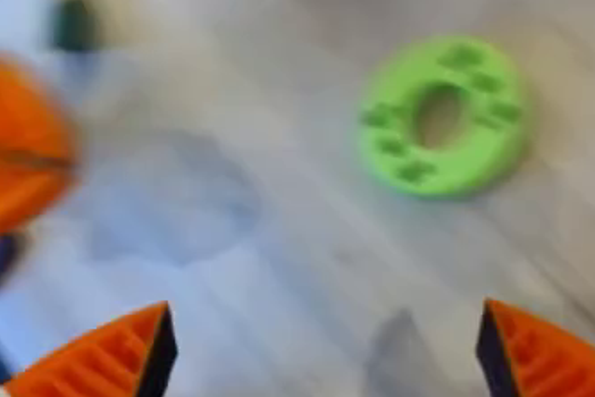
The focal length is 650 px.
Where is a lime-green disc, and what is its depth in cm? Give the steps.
Position in the image: (460, 63)
Edge pixels: (362, 125), (527, 107)
Apparent span = sqrt((527 - 362)^2 + (125 - 107)^2) = 166 px
True span: about 8.9 cm
Distance from the camera = focal length * true span / apparent span = 650 * 8.9 / 166 = 34.8 cm
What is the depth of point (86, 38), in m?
0.451
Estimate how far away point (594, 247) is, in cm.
34.8
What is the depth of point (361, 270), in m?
0.393
